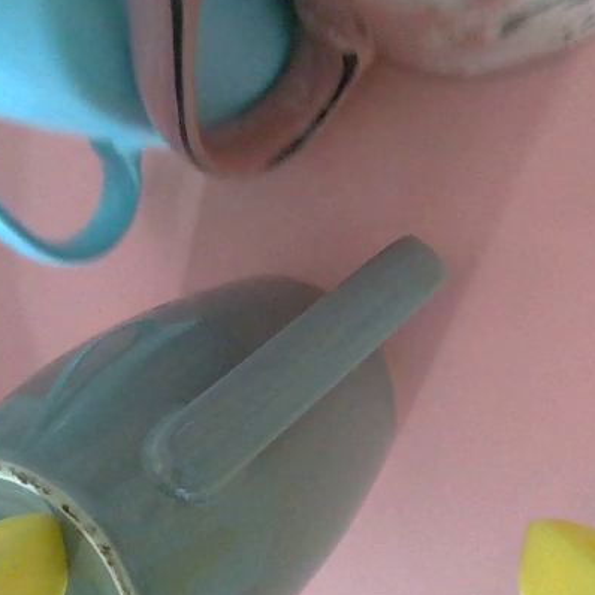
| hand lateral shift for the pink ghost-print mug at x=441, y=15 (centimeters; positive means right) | 2.2 |
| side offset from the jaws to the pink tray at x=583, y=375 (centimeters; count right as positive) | 7.4 |
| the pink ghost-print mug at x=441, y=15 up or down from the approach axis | up |
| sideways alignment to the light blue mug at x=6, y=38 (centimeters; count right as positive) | -4.8 |
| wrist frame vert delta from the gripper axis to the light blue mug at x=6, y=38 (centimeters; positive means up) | 7.4 |
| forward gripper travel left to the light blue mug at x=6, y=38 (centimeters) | 3.7 |
